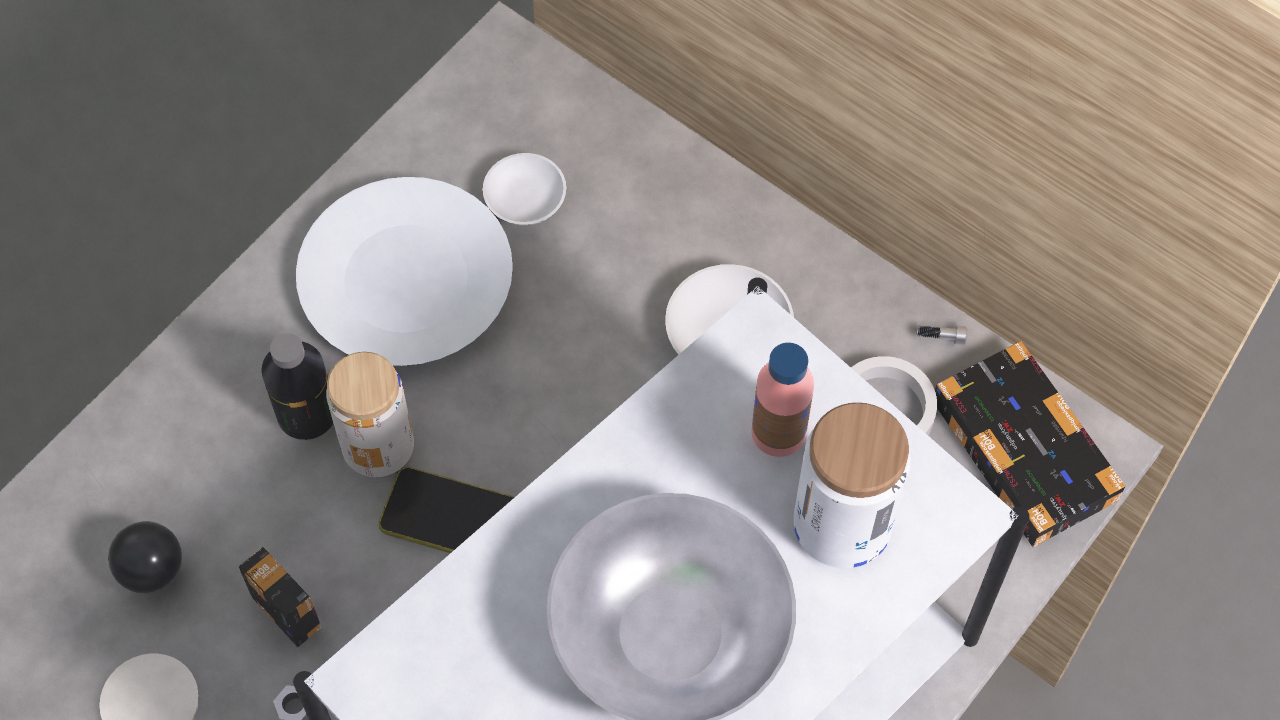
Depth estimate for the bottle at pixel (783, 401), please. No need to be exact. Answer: I'd say 168 centimetres.
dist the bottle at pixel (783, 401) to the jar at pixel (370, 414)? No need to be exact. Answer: approx 45 centimetres
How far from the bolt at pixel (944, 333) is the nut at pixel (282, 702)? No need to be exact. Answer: Close to 73 centimetres.
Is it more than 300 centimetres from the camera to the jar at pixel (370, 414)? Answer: no
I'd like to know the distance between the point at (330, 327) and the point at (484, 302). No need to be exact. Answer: About 15 centimetres apart.
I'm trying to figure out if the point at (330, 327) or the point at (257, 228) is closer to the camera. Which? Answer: Going with the point at (330, 327).
